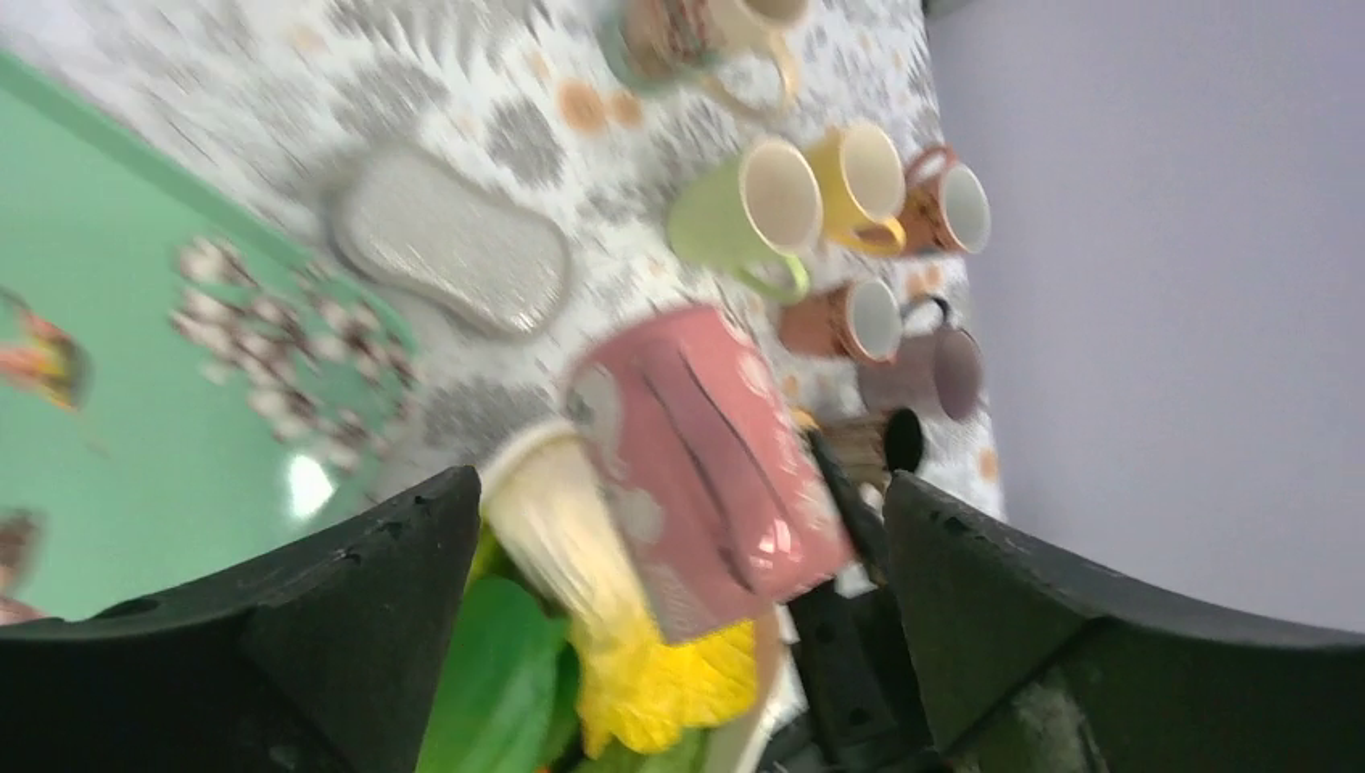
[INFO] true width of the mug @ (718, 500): 7.6 centimeters
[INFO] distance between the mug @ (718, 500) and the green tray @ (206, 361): 28.7 centimeters
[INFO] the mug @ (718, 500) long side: 11.0 centimeters
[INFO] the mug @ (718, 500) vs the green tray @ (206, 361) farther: the green tray
